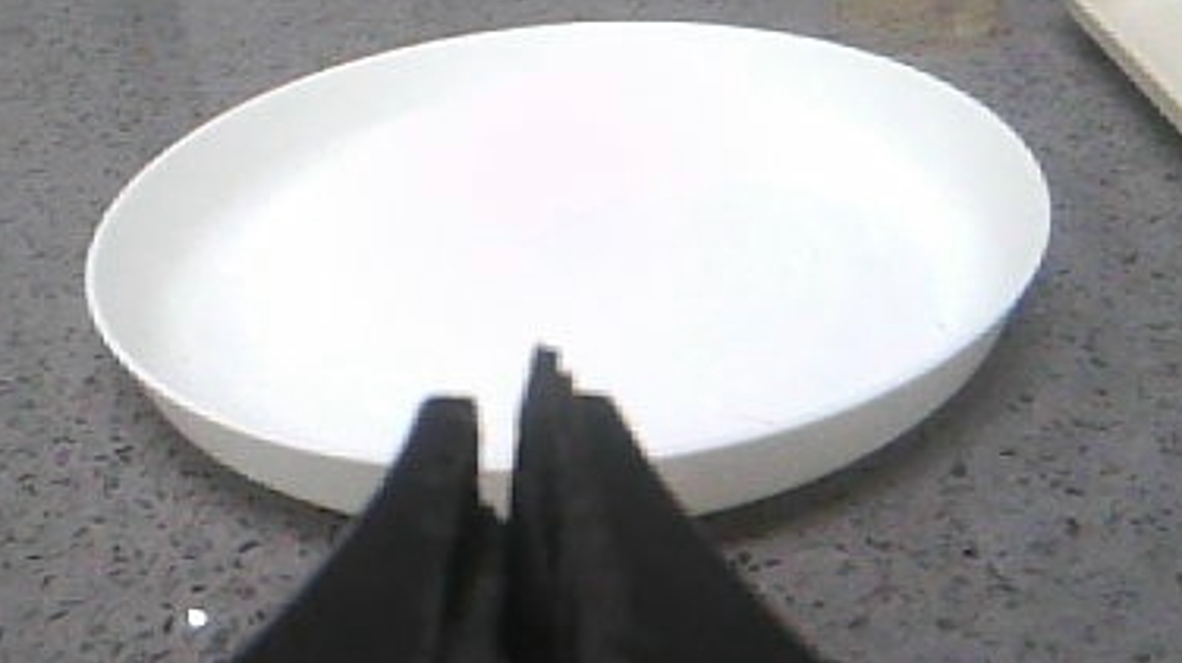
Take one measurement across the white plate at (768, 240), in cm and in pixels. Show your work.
Physical size ≈ 17.3 cm
Edge pixels: (89, 267), (1035, 267)
Size in the image = 1035 - 89 = 946 px
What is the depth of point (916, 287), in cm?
29.7
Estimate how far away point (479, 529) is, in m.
0.108
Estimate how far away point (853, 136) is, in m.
0.346
